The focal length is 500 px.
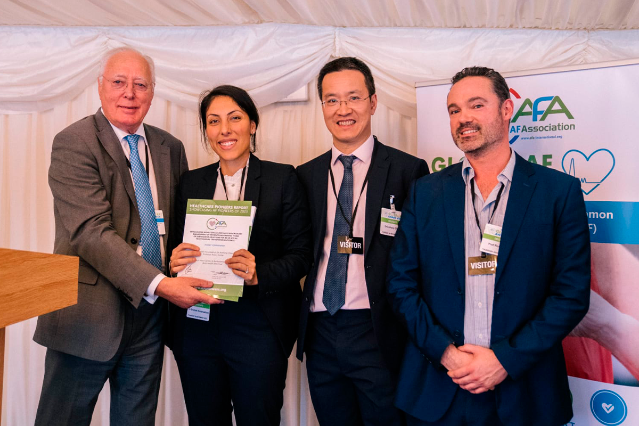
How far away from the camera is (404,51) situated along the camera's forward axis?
10.6ft

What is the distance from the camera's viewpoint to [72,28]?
3506 mm

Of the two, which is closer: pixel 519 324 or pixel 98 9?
pixel 519 324

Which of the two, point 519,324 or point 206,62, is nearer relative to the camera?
point 519,324

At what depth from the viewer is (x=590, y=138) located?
8.73 feet

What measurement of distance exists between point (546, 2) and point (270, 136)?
188 cm

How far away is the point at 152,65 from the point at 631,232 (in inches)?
104

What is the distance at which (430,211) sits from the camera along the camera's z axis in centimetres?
208

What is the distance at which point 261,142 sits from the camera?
11.5 feet

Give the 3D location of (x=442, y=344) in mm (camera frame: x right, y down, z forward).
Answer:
(467, 499, 1889)

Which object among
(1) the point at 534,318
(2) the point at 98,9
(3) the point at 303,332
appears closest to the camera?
(1) the point at 534,318

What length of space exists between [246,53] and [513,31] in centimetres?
173

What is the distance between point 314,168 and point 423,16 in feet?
4.26

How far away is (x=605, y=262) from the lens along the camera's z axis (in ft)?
8.57

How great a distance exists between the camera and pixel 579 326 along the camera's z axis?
8.78 ft

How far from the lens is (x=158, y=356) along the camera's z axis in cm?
247

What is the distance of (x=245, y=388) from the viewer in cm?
226

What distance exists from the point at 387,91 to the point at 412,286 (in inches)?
63.3

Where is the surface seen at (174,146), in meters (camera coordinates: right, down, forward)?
(-0.79, -0.36, 2.70)

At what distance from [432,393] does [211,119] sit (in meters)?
1.60

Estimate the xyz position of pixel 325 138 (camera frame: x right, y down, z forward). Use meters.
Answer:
(0.04, -0.52, 3.46)

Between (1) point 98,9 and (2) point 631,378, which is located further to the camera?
(1) point 98,9

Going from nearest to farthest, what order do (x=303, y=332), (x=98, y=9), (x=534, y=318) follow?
(x=534, y=318) → (x=303, y=332) → (x=98, y=9)
